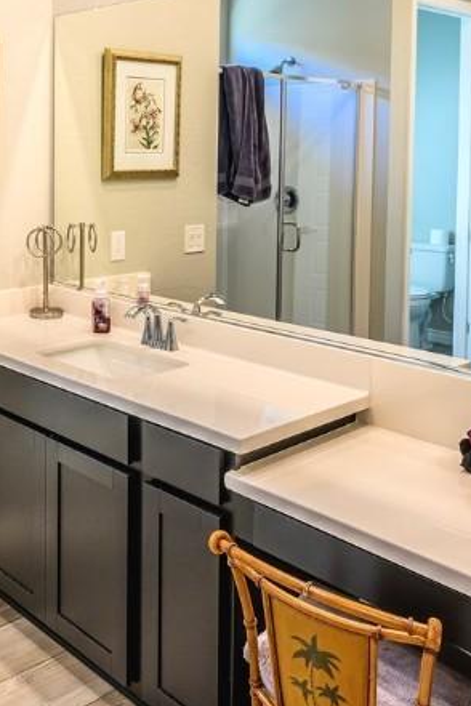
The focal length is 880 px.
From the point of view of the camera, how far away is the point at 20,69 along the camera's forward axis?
3.09 metres

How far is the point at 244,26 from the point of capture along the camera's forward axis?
2.48m

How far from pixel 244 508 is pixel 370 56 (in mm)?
1139

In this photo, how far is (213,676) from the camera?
1.96 m

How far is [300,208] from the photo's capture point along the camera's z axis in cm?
242

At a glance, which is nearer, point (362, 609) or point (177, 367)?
point (362, 609)

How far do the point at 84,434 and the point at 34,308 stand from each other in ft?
3.28

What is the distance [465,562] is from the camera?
146 cm

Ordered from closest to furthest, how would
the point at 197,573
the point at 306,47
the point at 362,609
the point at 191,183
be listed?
1. the point at 362,609
2. the point at 197,573
3. the point at 306,47
4. the point at 191,183

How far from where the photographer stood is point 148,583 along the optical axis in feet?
6.99

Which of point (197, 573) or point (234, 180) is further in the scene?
point (234, 180)

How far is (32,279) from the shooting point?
322 cm

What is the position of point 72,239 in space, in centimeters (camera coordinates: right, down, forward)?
(-58, -41, 317)

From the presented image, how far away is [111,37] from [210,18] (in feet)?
1.70

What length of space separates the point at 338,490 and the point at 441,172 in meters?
0.78

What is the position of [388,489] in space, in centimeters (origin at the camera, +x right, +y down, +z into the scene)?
(31, 28, 180)

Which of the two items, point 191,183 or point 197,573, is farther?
point 191,183

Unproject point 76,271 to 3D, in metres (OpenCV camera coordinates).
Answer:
(-0.58, -0.29, 3.18)

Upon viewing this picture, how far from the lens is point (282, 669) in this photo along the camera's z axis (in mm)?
1509

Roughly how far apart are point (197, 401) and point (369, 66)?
91 centimetres

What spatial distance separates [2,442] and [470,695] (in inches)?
63.5

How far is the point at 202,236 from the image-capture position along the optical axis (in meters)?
2.72

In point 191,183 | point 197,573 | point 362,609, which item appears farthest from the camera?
point 191,183
